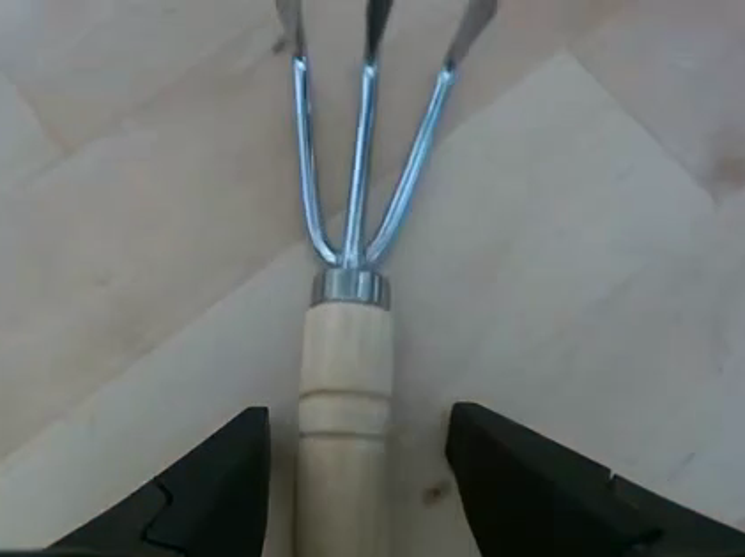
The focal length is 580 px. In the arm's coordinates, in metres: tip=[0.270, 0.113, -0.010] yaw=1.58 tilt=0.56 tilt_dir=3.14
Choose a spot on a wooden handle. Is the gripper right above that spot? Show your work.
Wooden handle: pixel (345, 407)
Where the gripper would land: (356, 423)
Offset right in the image ≈ -0.003 m
Offset up in the image ≈ 0.002 m
Image right, in the arm's axes = (cos(yaw), sin(yaw)) = (cos(1.58), sin(1.58)) = (-0.009, 1.000)
Image up, in the arm's axes = (-sin(yaw), cos(yaw)) = (-1.000, -0.009)
Move = offset right × image right + offset up × image up = -0.003 × (-0.009, 1.000) + 0.002 × (-1.000, -0.009) = (-0.002, -0.003) m
New position = tip + move = (0.270, 0.113) + (-0.002, -0.003) = (0.268, 0.110) m
Length of the move = √((-0.002)² + (-0.003)²) = 0.004 m
Lined up (within 0.02 m)? 0.004 < 0.02, so yes
